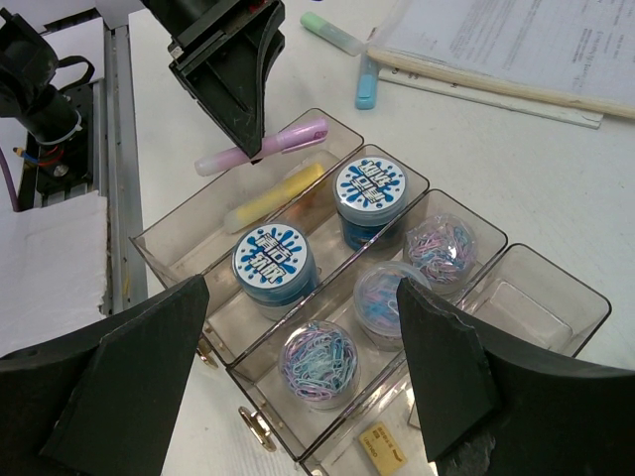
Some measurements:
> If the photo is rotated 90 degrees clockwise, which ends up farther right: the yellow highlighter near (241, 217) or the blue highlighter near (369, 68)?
The blue highlighter
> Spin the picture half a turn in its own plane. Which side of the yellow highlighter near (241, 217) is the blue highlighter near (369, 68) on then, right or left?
Left
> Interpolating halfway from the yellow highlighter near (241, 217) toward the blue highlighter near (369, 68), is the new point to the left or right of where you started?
Right
